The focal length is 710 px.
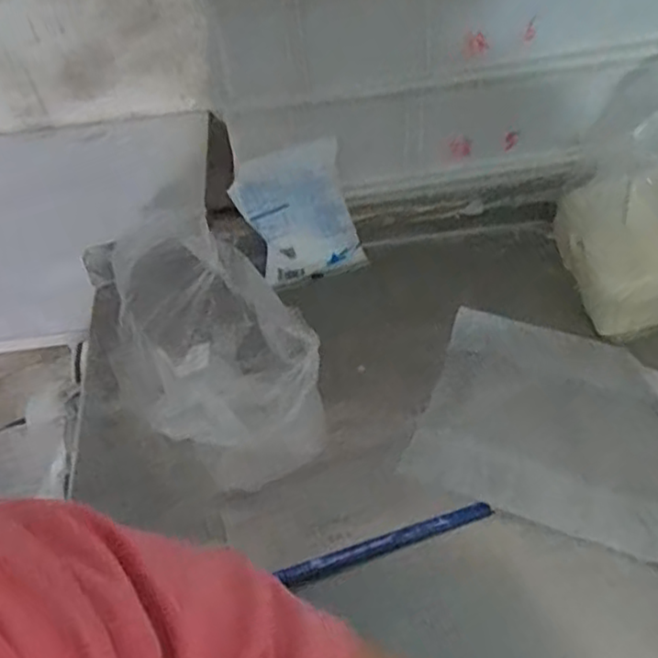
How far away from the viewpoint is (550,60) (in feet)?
2.338

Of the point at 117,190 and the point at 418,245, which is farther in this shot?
the point at 117,190

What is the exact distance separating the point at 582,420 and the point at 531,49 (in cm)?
36.9

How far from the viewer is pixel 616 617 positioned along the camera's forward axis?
544 mm

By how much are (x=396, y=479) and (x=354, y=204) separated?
328 millimetres

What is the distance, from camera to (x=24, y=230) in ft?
4.221

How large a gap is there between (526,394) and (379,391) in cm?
13.9

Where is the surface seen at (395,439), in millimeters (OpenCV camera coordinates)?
(61, 101, 651)

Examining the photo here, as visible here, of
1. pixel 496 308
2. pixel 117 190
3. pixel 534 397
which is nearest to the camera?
pixel 534 397

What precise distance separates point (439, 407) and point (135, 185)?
0.789 metres

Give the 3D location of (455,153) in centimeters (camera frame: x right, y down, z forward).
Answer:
(14.1, -19.5, 78.1)

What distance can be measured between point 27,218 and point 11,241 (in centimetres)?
8.4

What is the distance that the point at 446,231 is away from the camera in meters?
0.841

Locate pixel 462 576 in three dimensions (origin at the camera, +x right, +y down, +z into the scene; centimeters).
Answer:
(10.6, 19.6, 56.7)

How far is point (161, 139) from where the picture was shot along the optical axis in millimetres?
1175

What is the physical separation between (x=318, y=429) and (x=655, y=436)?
322 mm

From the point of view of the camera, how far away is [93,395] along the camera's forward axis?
734mm

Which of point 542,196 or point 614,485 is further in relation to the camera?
point 542,196

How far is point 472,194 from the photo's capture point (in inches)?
32.24

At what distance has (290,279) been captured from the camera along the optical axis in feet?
2.627

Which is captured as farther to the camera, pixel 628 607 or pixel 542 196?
pixel 542 196

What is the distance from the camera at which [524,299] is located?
2.526 ft

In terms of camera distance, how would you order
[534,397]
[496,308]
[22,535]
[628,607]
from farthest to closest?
[496,308], [534,397], [628,607], [22,535]
